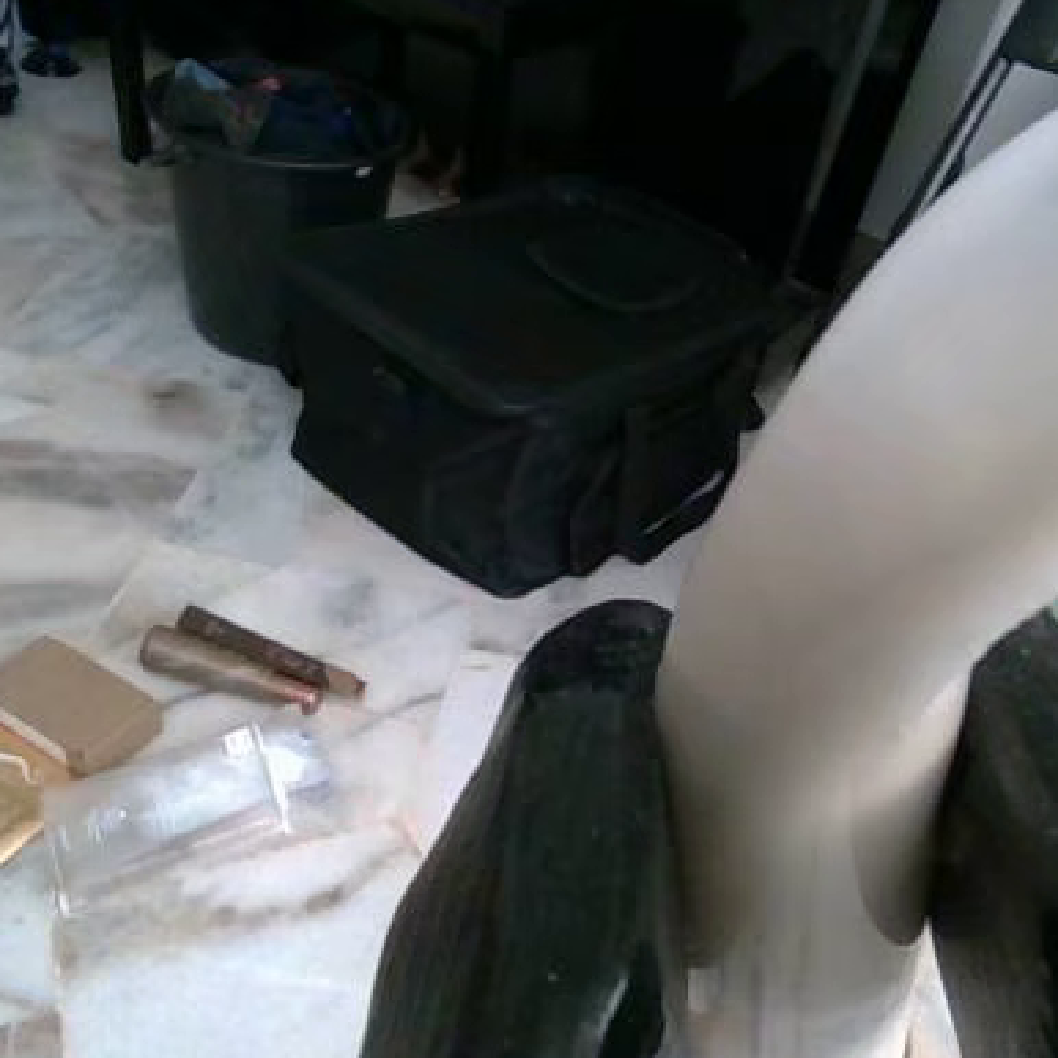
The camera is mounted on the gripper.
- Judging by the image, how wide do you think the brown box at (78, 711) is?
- ~80 mm
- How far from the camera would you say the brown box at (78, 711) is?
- ~861 mm
